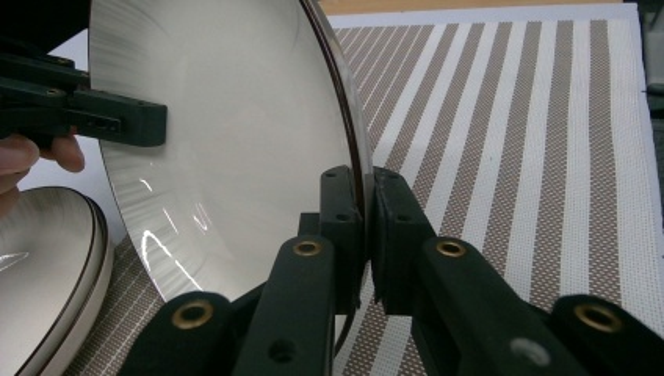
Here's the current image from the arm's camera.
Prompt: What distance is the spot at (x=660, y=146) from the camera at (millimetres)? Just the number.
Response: 186

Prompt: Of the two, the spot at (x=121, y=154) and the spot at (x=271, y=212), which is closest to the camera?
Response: spot at (x=271, y=212)

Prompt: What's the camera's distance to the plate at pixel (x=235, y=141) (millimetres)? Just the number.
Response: 165

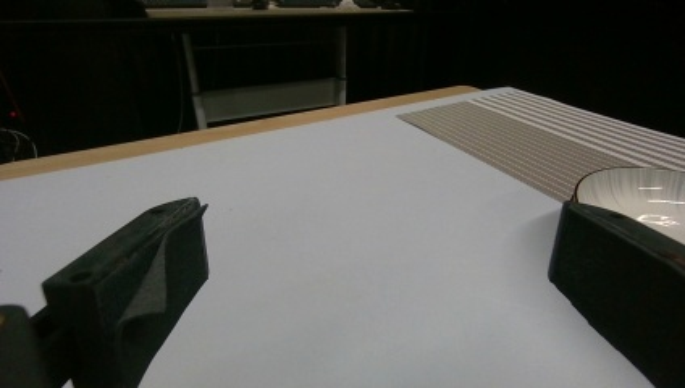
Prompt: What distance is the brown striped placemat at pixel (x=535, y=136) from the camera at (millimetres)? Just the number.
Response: 461

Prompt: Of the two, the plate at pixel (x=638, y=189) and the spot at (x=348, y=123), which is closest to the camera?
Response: plate at pixel (x=638, y=189)

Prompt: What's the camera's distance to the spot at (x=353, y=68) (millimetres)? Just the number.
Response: 1910

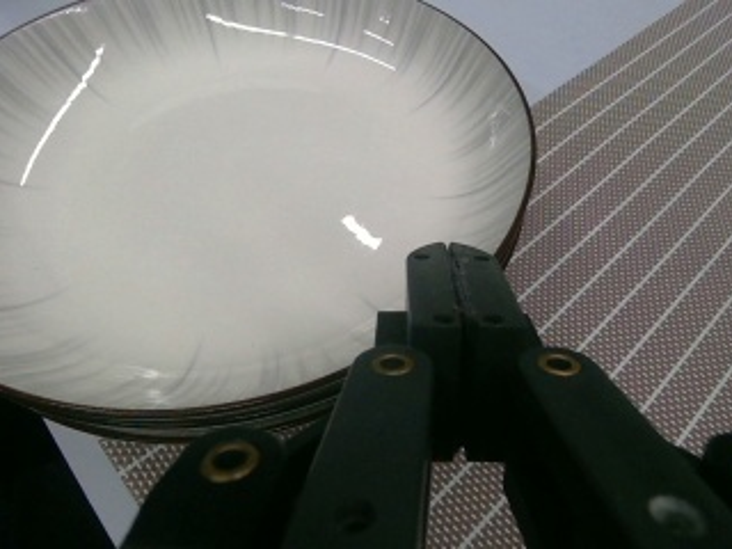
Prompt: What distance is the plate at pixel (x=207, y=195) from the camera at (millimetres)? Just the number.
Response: 192

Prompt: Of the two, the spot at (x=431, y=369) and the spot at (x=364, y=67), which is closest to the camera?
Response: spot at (x=431, y=369)

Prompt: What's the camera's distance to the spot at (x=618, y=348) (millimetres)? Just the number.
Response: 155

